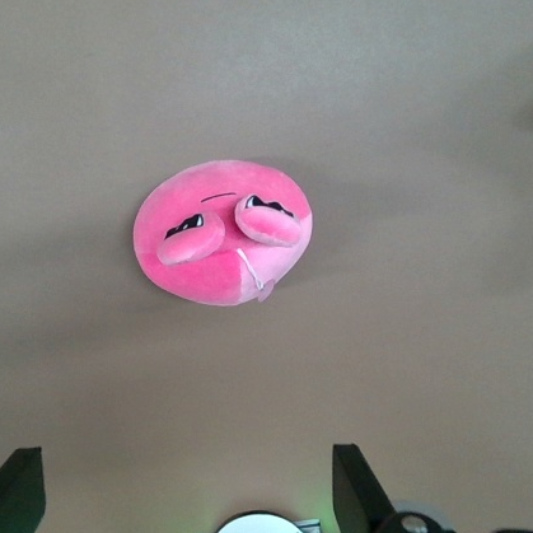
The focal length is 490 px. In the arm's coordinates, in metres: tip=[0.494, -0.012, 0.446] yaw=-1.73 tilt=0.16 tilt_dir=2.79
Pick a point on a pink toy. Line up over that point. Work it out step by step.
Pink toy: pixel (220, 230)
Spot straight below the gripper: (214, 255)
Error right in the image ≈ 0.007 m
Error up in the image ≈ 0.028 m
Image right, in the arm's axes = (cos(yaw), sin(yaw)) = (cos(-1.73), sin(-1.73)) = (-0.159, -0.987)
Image up, in the arm's axes = (-sin(yaw), cos(yaw)) = (0.987, -0.159)
Move = error right × image right + error up × image up = 0.007 × (-0.159, -0.987) + 0.028 × (0.987, -0.159) = (0.027, -0.011) m
New position = tip + move = (0.494, -0.012) + (0.027, -0.011) = (0.521, -0.023) m
Length of the move = √(0.027² + (-0.011)²) = 0.029 m
Lined up to begin with (within 0.02 m)? 0.029 ≥ 0.02, so no
